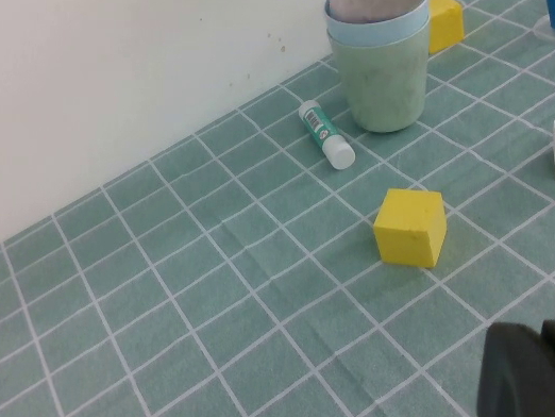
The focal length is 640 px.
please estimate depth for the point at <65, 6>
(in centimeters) 49.8 cm
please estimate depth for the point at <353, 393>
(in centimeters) 36.5 cm
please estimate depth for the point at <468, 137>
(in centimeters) 49.2 cm
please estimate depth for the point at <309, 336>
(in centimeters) 40.0 cm
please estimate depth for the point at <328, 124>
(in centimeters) 52.4 cm
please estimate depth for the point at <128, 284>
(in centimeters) 48.3 cm
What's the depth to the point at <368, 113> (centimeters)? 50.5 cm
